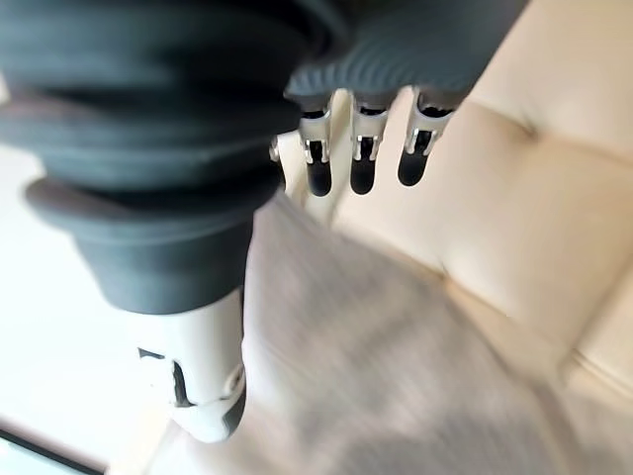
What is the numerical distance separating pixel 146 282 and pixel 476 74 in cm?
9.7

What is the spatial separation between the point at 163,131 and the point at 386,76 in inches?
2.33

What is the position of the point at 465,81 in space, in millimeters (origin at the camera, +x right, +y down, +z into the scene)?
(46, -48, 88)

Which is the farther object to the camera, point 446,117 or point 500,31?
point 446,117

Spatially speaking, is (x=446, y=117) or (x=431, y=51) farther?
(x=446, y=117)

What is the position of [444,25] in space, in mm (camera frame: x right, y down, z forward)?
(29, -45, 63)

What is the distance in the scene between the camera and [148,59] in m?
0.041

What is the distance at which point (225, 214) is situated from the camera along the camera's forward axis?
0.056 metres

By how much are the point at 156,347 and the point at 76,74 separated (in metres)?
0.051

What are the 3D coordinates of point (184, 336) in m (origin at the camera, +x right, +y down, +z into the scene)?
(-0.025, 0.018, 0.066)

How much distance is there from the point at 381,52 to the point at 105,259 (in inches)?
2.77

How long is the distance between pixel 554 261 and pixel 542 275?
2.0 centimetres

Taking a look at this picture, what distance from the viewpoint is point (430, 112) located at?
12.4 centimetres

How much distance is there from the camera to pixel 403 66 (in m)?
0.075

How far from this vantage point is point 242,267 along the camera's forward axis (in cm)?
7.0

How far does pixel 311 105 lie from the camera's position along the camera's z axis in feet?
0.380

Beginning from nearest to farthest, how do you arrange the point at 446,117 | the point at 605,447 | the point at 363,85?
the point at 363,85 → the point at 446,117 → the point at 605,447

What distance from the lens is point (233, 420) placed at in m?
0.094

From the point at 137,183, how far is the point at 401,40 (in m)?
0.059

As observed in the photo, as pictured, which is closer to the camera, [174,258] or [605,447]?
[174,258]

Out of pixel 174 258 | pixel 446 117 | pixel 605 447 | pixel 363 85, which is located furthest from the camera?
pixel 605 447

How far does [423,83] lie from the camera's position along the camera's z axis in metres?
0.085

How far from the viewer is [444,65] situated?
0.253ft
